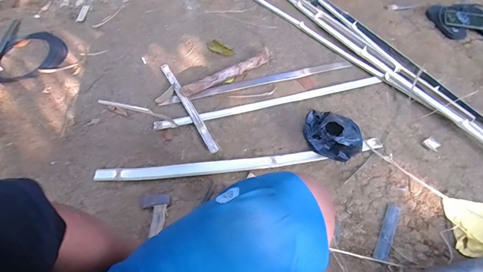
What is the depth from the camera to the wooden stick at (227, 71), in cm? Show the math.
Edge pixels: (183, 93), (269, 53)
True size across the view ≈ 37.3 cm
Size in the image = √((269 − 183)² + (93 − 53)²) = 95 px
Focal length ≈ 290 px
Distance = focal length × true size / size in the image = 290 × 37.3 / 95 = 113.9 cm
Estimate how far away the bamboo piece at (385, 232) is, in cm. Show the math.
Edge pixels: (394, 204), (379, 259)
True size across the view ≈ 15.6 cm
Size in the image = √((394 − 379)² + (259 − 204)²) = 57 px
Distance = focal length × true size / size in the image = 290 × 15.6 / 57 = 79.4 cm
